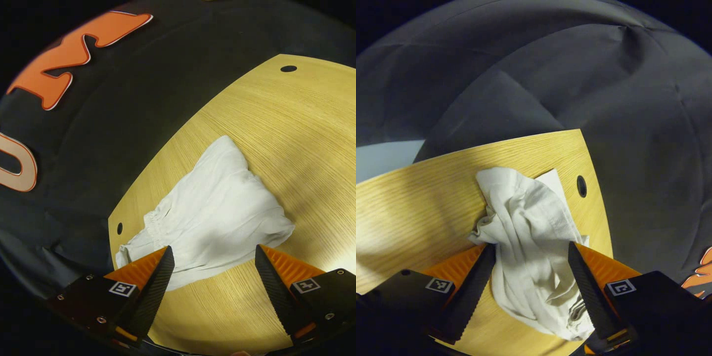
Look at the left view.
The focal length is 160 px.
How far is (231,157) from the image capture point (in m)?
0.238

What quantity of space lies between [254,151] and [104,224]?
73.9 cm

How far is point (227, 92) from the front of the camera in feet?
1.416

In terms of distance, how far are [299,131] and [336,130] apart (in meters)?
0.074

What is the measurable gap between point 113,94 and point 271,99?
41.5 centimetres

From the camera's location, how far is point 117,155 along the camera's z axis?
519mm

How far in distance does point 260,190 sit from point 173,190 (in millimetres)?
218

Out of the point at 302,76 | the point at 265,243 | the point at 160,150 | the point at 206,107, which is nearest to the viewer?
the point at 265,243

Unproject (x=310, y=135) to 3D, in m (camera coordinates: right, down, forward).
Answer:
(0.217, -0.085, 0.187)

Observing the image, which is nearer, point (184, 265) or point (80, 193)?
point (184, 265)

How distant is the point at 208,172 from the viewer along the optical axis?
274 mm

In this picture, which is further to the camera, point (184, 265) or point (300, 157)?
point (184, 265)

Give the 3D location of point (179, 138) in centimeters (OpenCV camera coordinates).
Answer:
(0.2, -14.6, 50.8)

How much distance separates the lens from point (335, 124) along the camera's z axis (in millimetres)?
152

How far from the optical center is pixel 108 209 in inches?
25.72

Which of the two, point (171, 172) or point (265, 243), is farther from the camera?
point (171, 172)

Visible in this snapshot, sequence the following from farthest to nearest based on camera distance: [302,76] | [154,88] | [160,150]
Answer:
[160,150] > [154,88] > [302,76]

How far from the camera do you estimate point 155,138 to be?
1.748ft

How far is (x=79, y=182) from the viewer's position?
1.674 ft

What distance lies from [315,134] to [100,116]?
0.525 metres

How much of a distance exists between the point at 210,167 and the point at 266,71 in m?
0.426

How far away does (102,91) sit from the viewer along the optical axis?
34.7 cm

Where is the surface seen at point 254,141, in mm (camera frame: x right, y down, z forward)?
(147, -82, 277)
